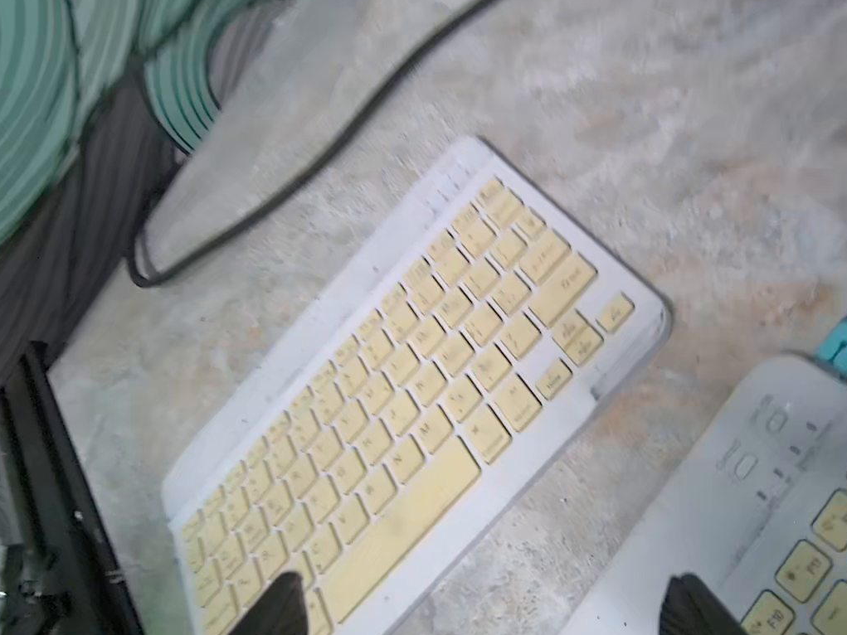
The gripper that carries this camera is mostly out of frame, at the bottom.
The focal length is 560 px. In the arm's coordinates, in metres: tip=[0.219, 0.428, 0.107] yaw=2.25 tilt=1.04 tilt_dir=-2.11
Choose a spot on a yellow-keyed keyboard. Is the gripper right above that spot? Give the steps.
Yellow-keyed keyboard: at (447, 388)
Where the gripper would land: (642, 608)
Gap right in the image ≈ -0.071 m
Gap up in the image ≈ 0.075 m
Image right, in the arm's axes = (cos(yaw), sin(yaw)) = (cos(2.25), sin(2.25)) = (-0.628, 0.778)
Image up, in the arm's axes = (-sin(yaw), cos(yaw)) = (-0.778, -0.628)
Move = gap right * image right + gap up * image up = -0.071 * (-0.628, 0.778) + 0.075 * (-0.778, -0.628) = (-0.014, -0.102) m
Target = tip + move = (0.219, 0.428) + (-0.014, -0.102) = (0.205, 0.326) m
Distance to move = sqrt((-0.014)^2 + (-0.102)^2) = 0.103 m
Lined up (within 0.02 m)? 0.103 >= 0.02, so no
